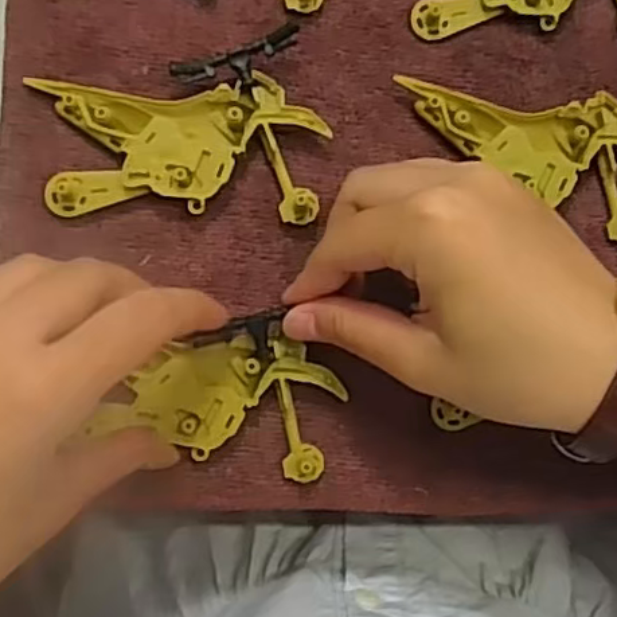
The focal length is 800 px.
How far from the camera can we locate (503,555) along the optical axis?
0.374 meters

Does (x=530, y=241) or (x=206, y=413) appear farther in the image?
(x=206, y=413)

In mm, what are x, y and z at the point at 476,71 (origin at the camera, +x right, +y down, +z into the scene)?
(66, -93, 309)

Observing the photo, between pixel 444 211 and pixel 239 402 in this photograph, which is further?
pixel 239 402

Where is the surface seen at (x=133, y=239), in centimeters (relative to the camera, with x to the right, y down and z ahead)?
(-6.4, -2.6, 30.1)

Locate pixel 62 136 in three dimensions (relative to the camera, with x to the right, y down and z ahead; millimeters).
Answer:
(-90, -63, 300)

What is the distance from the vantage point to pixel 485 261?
0.215 m

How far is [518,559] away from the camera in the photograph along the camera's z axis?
1.221 ft

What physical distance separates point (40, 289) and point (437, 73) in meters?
0.169

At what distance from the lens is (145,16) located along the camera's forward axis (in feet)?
0.991

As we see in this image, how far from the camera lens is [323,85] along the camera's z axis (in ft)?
1.004

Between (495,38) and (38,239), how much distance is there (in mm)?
190

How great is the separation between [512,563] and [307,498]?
12.9 centimetres

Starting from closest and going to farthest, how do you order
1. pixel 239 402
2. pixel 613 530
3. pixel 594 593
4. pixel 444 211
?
pixel 444 211
pixel 239 402
pixel 594 593
pixel 613 530

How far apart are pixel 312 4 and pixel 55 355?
0.552 ft

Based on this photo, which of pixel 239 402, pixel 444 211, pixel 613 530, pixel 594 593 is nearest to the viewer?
pixel 444 211

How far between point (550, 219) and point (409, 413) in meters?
0.099

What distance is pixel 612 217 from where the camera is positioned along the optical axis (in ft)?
1.011

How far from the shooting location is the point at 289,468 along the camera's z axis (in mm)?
295

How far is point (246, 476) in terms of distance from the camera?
0.979ft

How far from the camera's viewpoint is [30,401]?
0.215 meters

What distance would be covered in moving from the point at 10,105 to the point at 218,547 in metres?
0.211

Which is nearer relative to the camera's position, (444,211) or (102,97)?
(444,211)
